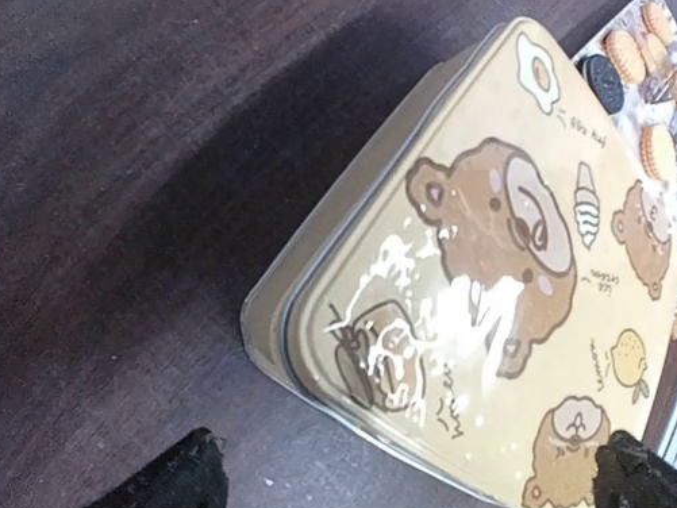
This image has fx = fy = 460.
The lid at column 483, row 318 lies ahead of the gripper tips, along the gripper axis, by 2.2 inches.
Compared with the fingertips, the dark cookie at column 600, row 74 sits off to the side by 5.3 inches to the right.
For the TCP to aim directly at the tan cookie at column 620, row 47, the required in-plane correction is 6.7 inches to the right and 3.4 inches up.
